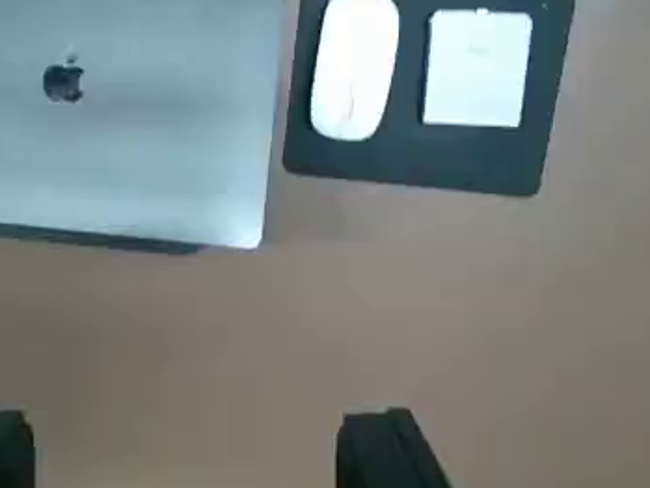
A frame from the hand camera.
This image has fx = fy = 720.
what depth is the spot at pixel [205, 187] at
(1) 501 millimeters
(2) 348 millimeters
1
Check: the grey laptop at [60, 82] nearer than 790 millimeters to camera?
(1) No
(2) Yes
2
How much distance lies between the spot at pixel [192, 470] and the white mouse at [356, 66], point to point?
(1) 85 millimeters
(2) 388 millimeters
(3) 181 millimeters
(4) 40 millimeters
2
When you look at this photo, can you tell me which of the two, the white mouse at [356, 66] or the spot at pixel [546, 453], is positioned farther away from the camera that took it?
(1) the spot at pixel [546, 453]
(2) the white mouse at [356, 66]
1
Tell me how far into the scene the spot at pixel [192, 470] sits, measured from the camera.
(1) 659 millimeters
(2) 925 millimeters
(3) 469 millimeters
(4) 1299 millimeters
1
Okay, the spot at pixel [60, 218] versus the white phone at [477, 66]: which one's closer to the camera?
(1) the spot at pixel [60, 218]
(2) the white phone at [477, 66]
1
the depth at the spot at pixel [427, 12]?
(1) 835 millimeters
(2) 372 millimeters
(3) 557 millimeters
3
